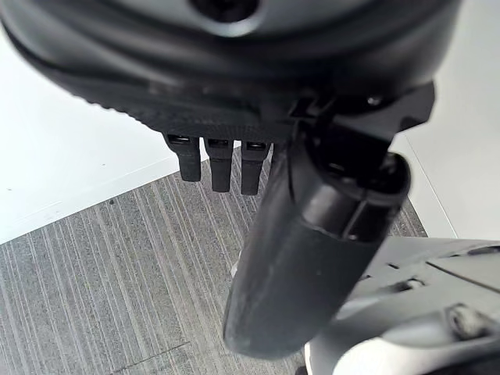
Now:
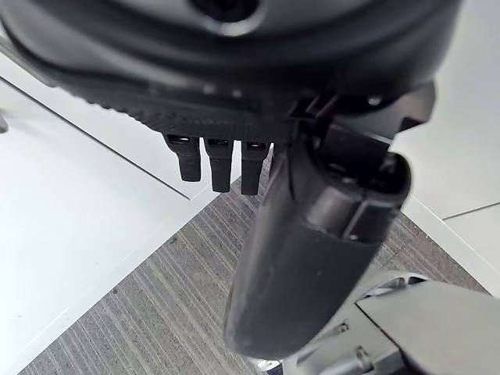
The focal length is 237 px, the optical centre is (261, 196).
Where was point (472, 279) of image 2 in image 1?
hidden
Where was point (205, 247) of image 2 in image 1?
[213, 191]
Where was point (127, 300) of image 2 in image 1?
[121, 215]
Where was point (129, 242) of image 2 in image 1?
[140, 158]
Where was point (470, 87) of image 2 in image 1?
out of view
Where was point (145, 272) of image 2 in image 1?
[146, 194]
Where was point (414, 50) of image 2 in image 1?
on the gripper
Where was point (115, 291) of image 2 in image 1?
[111, 203]
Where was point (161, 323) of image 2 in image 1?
[147, 248]
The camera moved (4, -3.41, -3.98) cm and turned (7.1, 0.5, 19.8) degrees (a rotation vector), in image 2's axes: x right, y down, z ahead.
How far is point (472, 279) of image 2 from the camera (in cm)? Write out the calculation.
Match in image 1: hidden, so can't triangulate
Estimated depth ~ 58.4 cm
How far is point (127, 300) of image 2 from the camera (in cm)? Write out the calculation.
Match in image 1: (121, 215)
Lens distortion: small
Corrected for the turn = (121, 215) rotated by (-7.1, -0.5, -19.8) degrees = (134, 293)
Shift in x = 134 - 127 = 7 px, too small to triangulate
Estimated depth ~ 65.7 cm
